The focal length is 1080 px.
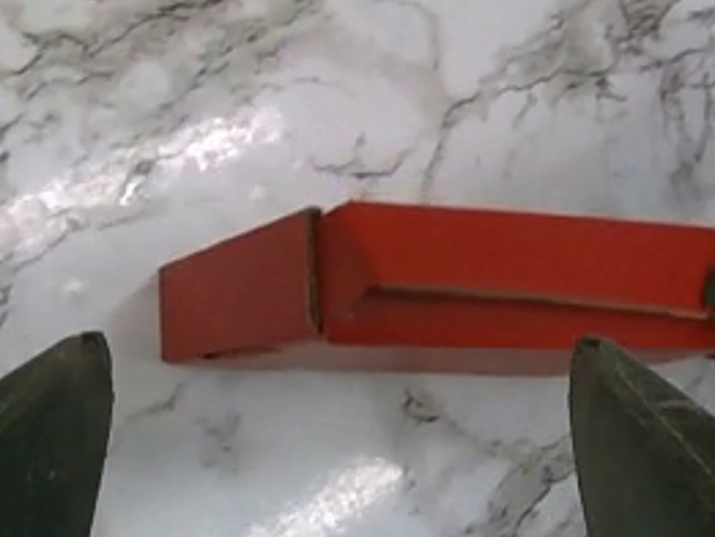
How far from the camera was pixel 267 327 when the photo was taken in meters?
0.223

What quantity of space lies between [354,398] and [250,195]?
62 millimetres

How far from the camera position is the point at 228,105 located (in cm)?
29.1

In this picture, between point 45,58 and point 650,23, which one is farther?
point 650,23

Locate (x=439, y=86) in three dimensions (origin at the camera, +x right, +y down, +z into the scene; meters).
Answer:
(0.025, -0.056, 0.329)

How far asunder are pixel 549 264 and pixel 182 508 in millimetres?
109

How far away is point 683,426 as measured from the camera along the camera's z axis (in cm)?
10.8

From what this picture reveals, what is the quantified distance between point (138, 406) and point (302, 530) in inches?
2.13

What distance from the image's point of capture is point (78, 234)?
0.863ft

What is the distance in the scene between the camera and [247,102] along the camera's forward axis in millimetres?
294

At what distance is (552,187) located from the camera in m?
0.345

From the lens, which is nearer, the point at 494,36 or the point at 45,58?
the point at 45,58

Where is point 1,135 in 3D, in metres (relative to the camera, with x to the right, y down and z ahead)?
(-0.085, -0.032, 0.258)

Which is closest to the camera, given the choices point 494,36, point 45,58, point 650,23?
point 45,58

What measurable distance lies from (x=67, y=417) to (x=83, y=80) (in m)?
0.156

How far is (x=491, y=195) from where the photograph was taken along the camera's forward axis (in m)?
0.332

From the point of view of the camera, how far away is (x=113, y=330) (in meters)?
0.263

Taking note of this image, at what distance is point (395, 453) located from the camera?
298mm

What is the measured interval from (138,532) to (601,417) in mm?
153

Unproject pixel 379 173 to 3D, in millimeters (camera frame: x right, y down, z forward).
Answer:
(7, -28, 312)

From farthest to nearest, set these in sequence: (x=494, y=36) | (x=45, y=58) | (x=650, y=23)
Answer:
(x=650, y=23) → (x=494, y=36) → (x=45, y=58)

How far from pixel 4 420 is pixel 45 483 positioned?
0.015m
